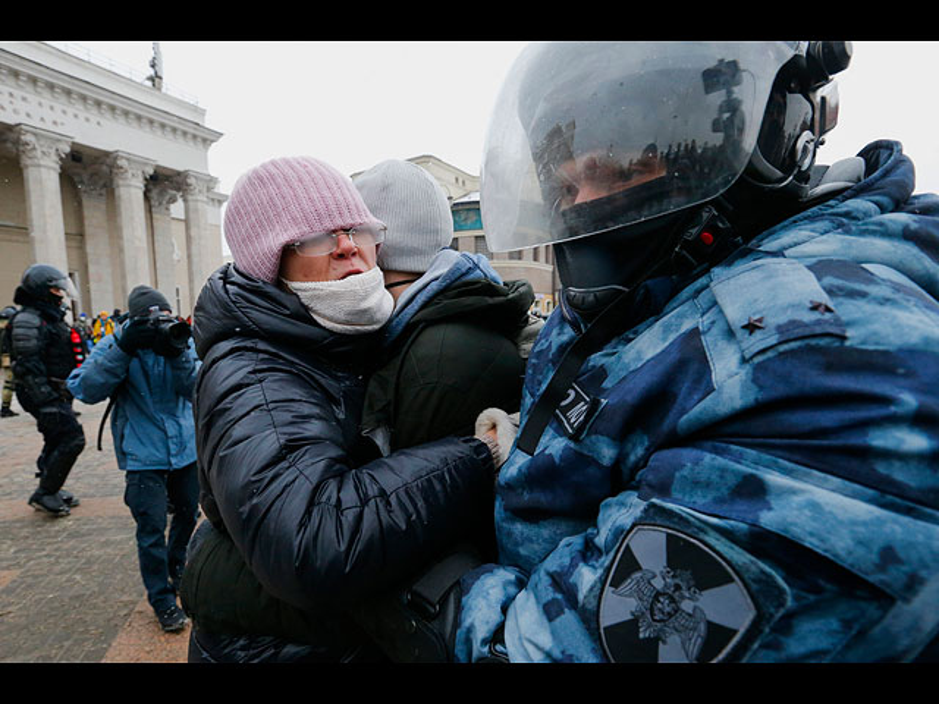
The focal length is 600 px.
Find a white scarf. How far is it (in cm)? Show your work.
Position in the image: (346, 301)
Endpoints: (280, 279), (393, 305)
Apparent size = √((393 - 280)² + (305 - 279)²) = 116 px
Real size ≈ 15.8 cm
Distance from the camera = focal length · real size / apparent size = 600 · 15.8 / 116 = 81.7 cm
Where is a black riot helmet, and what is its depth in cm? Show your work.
Position in the image: (646, 144)
Endpoints: (481, 197), (848, 62)
Apparent size = √((848 - 481)² + (197 - 62)²) = 391 px
Real size ≈ 39.0 cm
Distance from the camera = focal length · real size / apparent size = 600 · 39.0 / 391 = 59.8 cm
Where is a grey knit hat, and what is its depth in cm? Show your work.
Position in the image: (407, 214)
Endpoints: (386, 162), (427, 267)
Apparent size = √((427 - 386)² + (267 - 162)²) = 113 px
Real size ≈ 19.6 cm
Distance from the camera = focal length · real size / apparent size = 600 · 19.6 / 113 = 104.1 cm
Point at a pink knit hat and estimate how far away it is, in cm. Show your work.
Position in the image: (286, 210)
Endpoints: (226, 239), (351, 181)
Apparent size = √((351 - 226)² + (239 - 181)²) = 138 px
Real size ≈ 19.9 cm
Distance from the camera = focal length · real size / apparent size = 600 · 19.9 / 138 = 86.5 cm
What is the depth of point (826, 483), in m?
0.431
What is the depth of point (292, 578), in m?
0.603
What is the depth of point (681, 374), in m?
0.512
